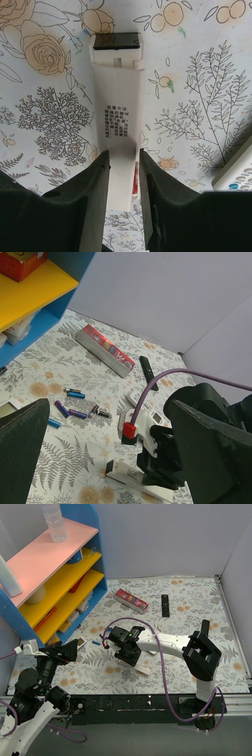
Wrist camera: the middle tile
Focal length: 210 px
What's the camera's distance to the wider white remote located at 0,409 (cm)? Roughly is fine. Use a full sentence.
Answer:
The z-distance from the camera to the wider white remote located at 0,409 is 34 cm.
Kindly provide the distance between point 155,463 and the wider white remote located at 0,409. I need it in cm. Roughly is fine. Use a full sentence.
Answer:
The real-world distance between point 155,463 and the wider white remote located at 0,409 is approximately 28 cm.
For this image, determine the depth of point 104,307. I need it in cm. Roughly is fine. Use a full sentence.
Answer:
From the lens, point 104,307 is about 78 cm away.
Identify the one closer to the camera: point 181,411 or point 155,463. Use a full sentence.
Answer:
Weighing point 181,411 against point 155,463 for camera distance, the nearer is point 181,411.
